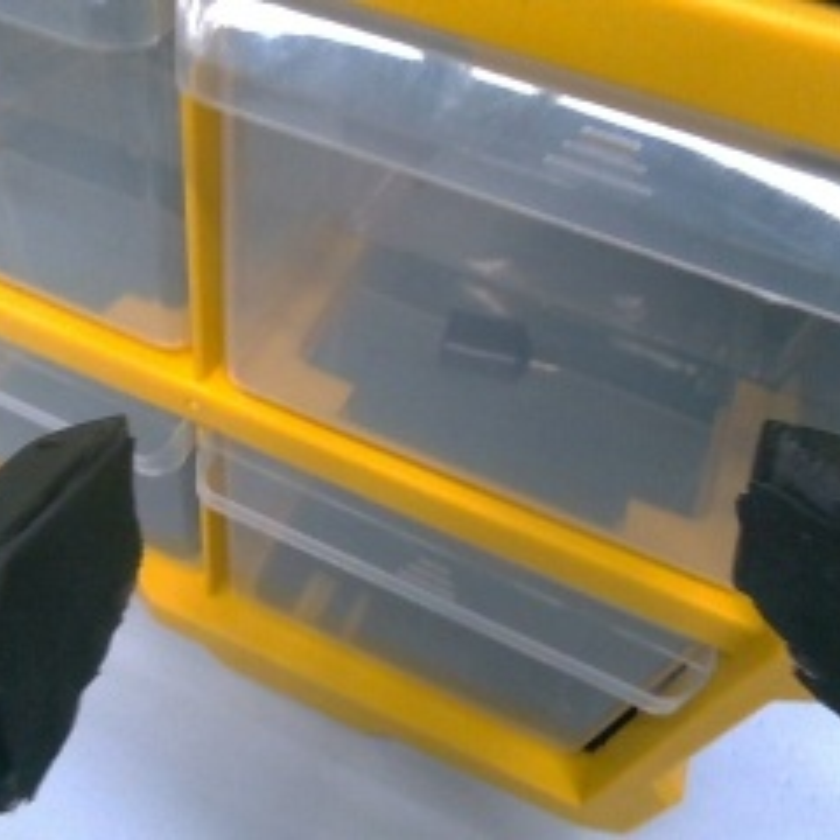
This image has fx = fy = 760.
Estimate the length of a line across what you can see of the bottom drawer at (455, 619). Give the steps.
True span ≈ 11.3 cm
Opposite edges: (227, 520), (670, 712)
Span in pixels = sqrt((670 - 227)^2 + (712 - 520)^2) = 483 px
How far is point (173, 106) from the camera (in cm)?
12.1
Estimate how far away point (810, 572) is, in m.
0.08
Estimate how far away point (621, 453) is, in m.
0.13
